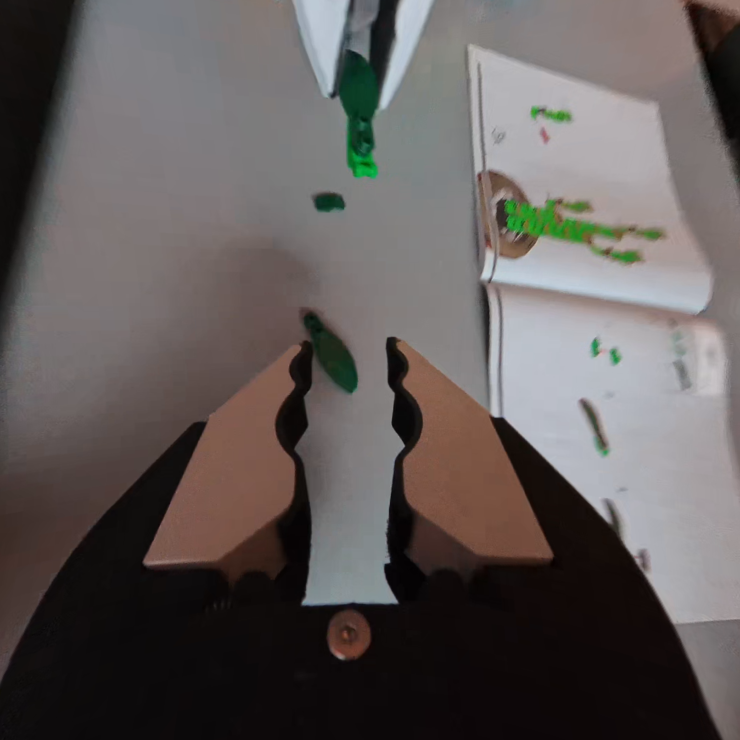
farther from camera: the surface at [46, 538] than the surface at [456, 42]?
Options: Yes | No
No
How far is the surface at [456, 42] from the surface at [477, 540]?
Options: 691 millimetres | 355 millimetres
355 millimetres
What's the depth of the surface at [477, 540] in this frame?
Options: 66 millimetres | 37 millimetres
66 millimetres
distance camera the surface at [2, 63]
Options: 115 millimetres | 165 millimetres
165 millimetres
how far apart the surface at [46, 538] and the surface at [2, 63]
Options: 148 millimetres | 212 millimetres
212 millimetres
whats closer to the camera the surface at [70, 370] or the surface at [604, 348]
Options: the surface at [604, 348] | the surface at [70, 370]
the surface at [70, 370]
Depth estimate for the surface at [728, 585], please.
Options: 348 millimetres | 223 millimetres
223 millimetres
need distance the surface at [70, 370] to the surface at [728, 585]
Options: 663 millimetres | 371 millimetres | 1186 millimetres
371 millimetres
